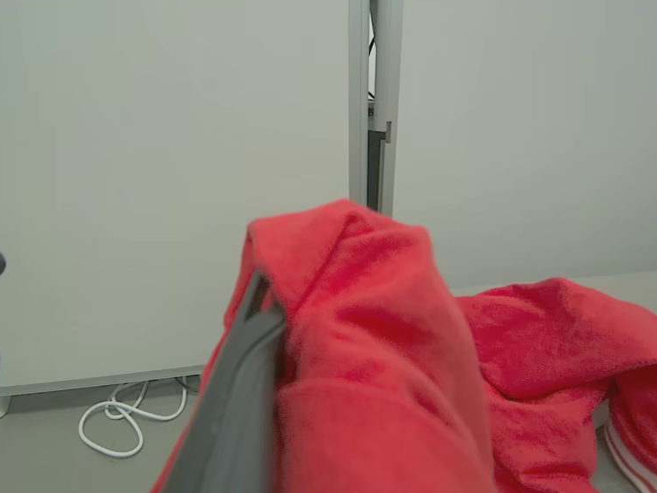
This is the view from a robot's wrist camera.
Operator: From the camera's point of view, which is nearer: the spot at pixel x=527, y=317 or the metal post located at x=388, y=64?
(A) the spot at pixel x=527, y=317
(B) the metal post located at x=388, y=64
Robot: A
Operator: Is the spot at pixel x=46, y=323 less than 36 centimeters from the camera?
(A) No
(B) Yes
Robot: A
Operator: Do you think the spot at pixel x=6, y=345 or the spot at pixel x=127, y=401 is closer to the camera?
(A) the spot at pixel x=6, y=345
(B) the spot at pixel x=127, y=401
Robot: A
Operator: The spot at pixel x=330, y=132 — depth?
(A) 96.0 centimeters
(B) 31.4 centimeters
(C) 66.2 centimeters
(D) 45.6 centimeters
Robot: C
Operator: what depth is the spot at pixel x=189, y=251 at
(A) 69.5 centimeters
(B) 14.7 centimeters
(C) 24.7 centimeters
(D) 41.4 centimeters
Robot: A
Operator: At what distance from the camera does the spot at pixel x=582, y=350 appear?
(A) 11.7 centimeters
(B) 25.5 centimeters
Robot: B
